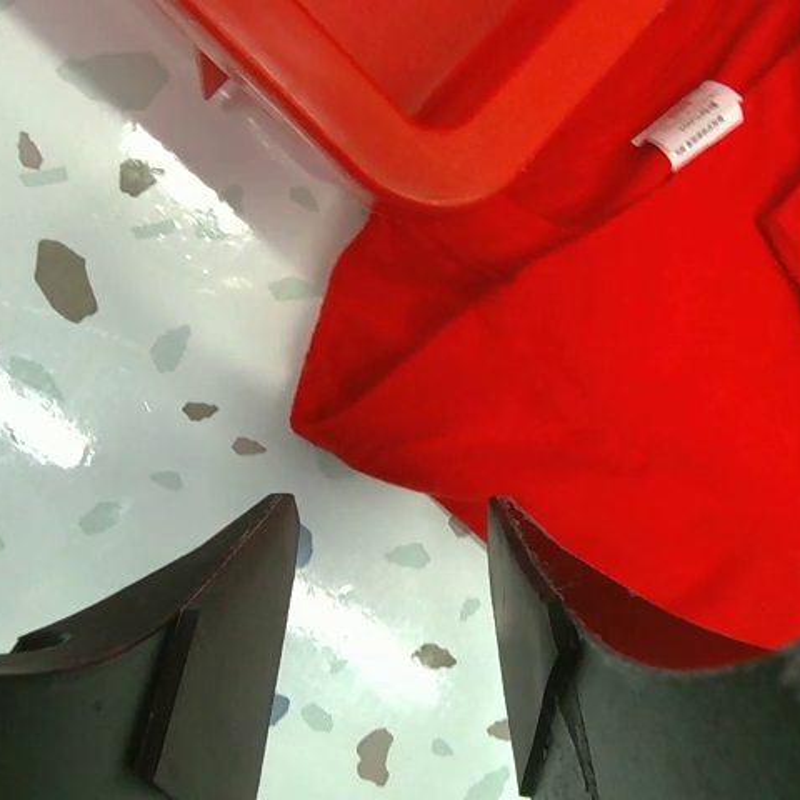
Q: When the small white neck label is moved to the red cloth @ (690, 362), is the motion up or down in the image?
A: down
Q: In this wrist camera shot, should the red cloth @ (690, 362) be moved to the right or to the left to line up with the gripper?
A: left
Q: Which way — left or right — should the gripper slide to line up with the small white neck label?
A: right
